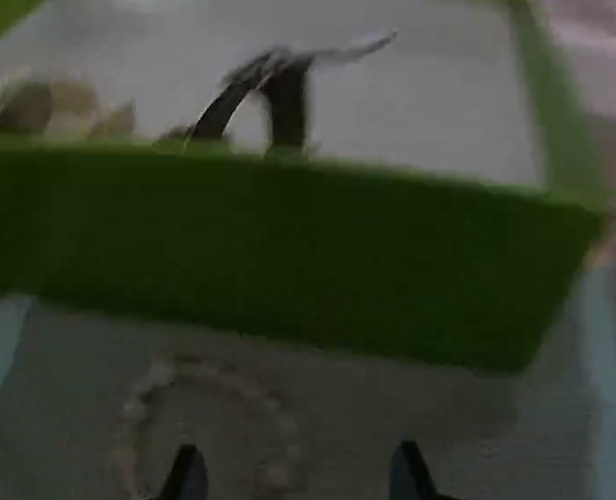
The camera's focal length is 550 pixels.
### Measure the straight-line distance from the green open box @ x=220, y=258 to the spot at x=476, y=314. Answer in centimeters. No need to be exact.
7

